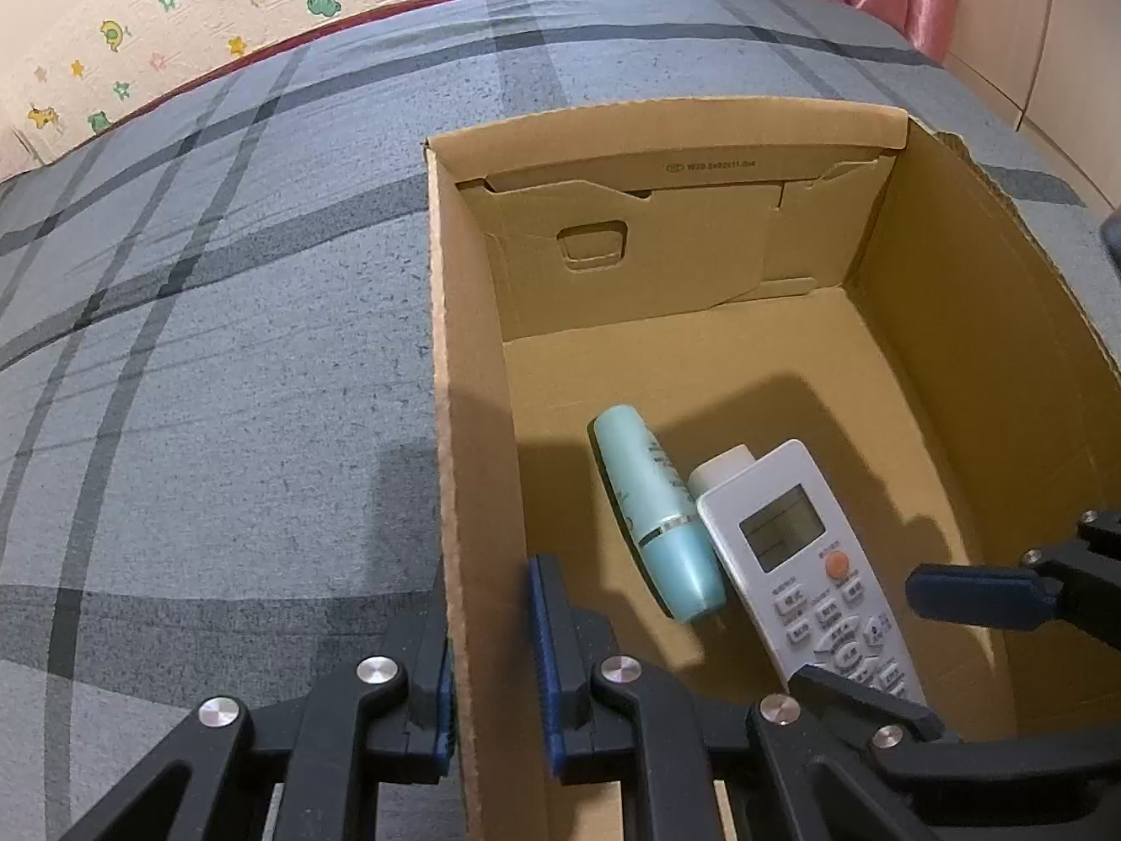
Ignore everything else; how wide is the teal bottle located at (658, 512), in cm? About 2.8 centimeters across.
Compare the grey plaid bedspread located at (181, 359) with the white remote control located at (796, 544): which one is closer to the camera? The white remote control, by the look of it.
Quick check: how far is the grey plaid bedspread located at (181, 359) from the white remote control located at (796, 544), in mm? Estimated: 354 millimeters.
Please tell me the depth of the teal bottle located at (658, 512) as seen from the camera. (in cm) Close to 17.2 centimeters.
